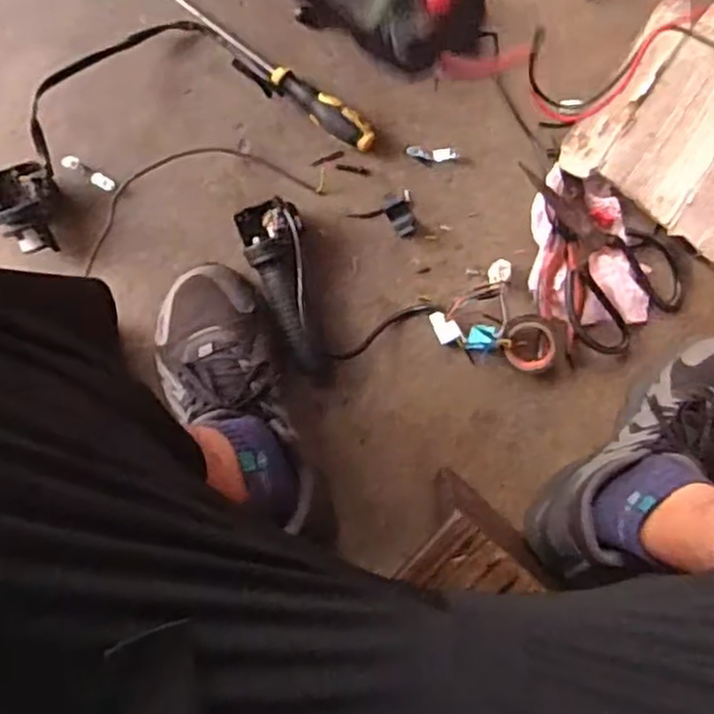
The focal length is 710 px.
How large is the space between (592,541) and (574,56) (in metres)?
0.486

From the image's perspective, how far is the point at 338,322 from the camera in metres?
0.707

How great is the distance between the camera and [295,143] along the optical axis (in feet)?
2.350

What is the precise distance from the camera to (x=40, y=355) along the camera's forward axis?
344 millimetres

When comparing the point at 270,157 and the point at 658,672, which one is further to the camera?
the point at 270,157

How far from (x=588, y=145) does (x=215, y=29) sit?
0.383 m

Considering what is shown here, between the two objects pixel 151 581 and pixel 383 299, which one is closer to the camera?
pixel 151 581

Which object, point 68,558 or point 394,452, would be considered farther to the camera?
point 394,452

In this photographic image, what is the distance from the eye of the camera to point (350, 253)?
70.7 centimetres

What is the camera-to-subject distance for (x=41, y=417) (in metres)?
0.326

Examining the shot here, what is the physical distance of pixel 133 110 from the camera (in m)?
0.714

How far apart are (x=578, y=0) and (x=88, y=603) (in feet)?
2.283

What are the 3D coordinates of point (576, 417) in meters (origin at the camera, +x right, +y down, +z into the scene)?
(0.228, 0.062, 0.712)

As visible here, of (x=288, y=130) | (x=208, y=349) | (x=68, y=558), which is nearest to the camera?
(x=68, y=558)

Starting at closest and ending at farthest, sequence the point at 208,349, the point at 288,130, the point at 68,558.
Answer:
the point at 68,558 < the point at 208,349 < the point at 288,130

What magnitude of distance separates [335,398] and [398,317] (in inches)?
3.95

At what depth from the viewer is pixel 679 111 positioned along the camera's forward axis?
2.227ft

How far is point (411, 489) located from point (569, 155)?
1.223ft

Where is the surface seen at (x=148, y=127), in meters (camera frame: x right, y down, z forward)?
(-0.203, -0.229, 0.720)

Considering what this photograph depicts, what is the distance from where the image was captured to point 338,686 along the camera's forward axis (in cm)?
36.6

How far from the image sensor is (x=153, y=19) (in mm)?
706

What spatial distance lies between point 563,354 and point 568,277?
7.9 centimetres

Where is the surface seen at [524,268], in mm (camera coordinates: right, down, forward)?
(172, -91, 700)
